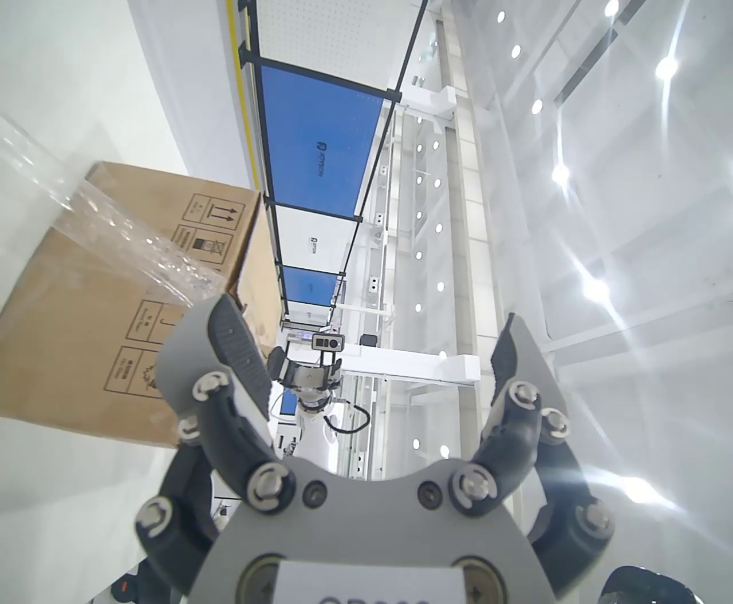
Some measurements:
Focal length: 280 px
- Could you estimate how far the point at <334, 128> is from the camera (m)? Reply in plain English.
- The point at <334, 128> sits 2.325 m from the camera.
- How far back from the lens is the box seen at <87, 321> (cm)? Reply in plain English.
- The box seen at <87, 321> sits 19.3 cm from the camera.
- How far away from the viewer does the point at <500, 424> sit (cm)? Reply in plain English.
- The point at <500, 424> lies at roughly 7.7 cm from the camera.
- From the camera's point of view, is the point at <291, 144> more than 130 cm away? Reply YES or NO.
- YES
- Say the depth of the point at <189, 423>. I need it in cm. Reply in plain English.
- The distance from the camera to the point at <189, 423> is 7.5 cm.
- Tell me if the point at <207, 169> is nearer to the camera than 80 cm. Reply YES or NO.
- NO
